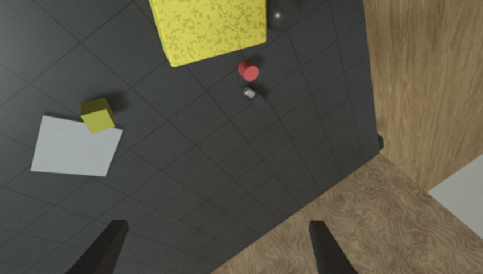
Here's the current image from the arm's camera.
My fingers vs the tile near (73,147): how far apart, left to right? Left: 0.163m.
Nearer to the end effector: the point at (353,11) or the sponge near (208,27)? The sponge near (208,27).
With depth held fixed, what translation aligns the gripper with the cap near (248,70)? Right: 0.021m, then up: 0.029m.
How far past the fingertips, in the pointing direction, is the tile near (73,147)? 0.131m.
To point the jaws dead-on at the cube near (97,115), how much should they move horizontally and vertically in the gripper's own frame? Left: 0.121m, then up: 0.006m.
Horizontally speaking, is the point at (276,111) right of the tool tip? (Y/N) Y.
